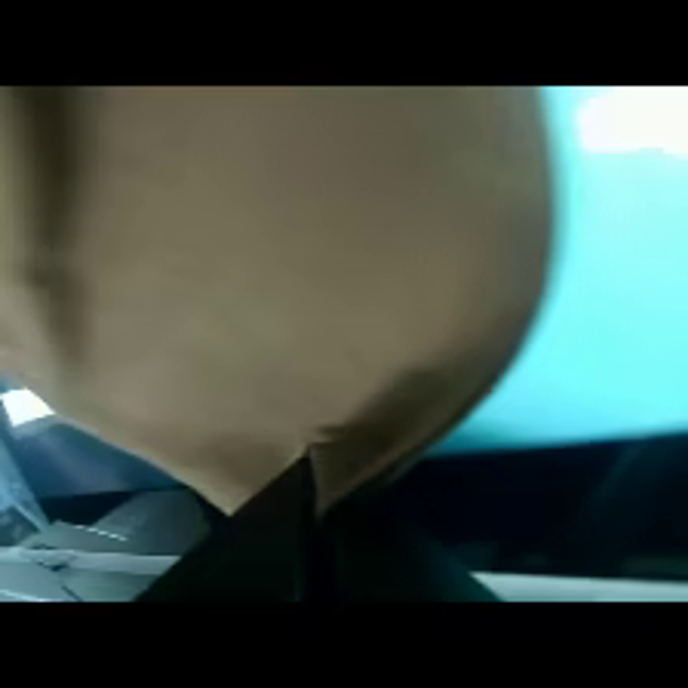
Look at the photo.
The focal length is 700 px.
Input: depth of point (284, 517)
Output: Roughly 128 millimetres.
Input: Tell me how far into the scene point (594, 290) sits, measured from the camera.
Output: Roughly 137 millimetres.
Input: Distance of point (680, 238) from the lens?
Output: Roughly 123 millimetres.
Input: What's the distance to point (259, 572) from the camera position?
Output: Roughly 107 millimetres.
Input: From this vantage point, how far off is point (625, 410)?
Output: Roughly 145 millimetres.
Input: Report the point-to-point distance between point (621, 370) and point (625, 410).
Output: Roughly 9 millimetres.
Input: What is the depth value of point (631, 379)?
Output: Roughly 141 millimetres.
